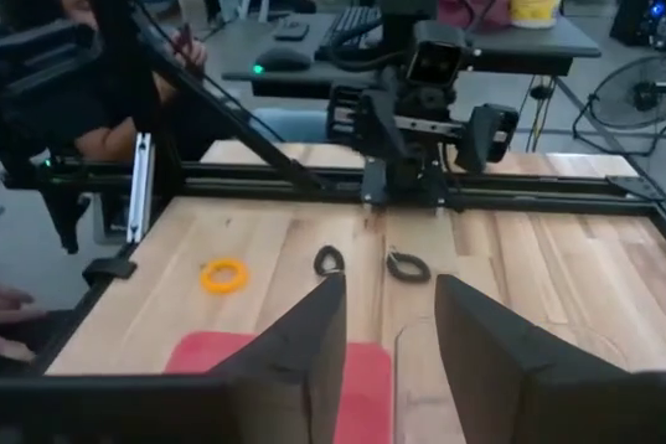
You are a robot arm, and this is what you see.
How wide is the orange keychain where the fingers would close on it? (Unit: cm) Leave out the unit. 6.0
